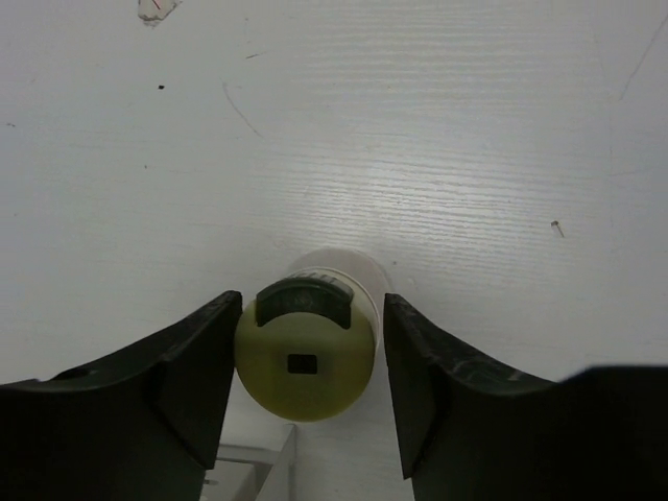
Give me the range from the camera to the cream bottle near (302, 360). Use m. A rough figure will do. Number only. 0.13
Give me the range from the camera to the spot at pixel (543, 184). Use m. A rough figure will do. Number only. 0.22
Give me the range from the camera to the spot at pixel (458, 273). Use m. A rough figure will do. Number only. 0.23
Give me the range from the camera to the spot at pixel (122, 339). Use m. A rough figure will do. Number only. 0.26
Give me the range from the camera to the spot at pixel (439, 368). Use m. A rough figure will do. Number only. 0.08
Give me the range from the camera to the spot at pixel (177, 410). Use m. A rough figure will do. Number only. 0.09
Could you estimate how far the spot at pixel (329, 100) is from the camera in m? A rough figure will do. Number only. 0.23
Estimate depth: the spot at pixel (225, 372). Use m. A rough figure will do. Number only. 0.13
